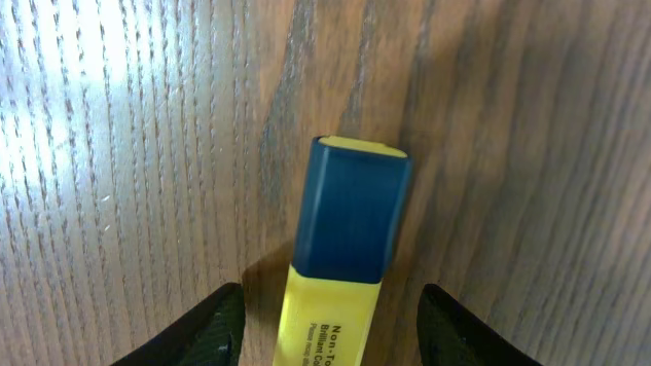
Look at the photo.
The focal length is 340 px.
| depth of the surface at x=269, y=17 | 7.9 centimeters |
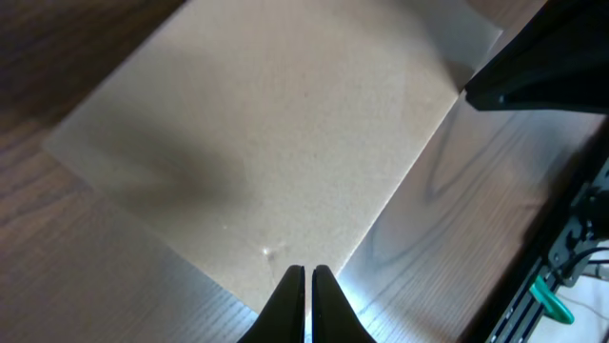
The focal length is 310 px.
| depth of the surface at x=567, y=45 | 10.5 centimeters |
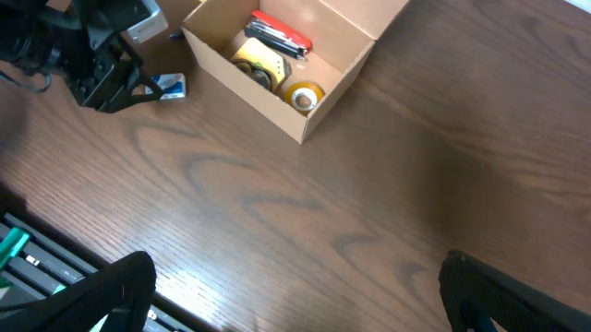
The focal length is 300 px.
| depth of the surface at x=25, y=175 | 39.4 centimeters |
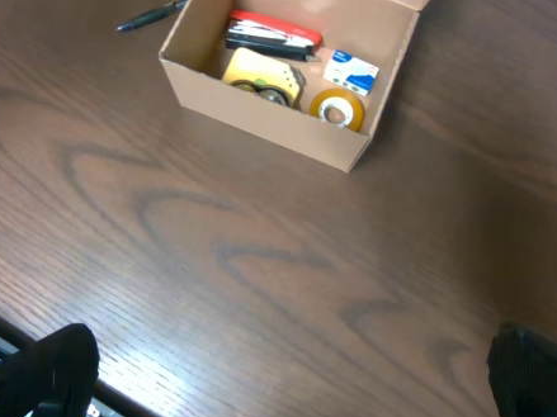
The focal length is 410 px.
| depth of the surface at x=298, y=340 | 39.3 centimeters |
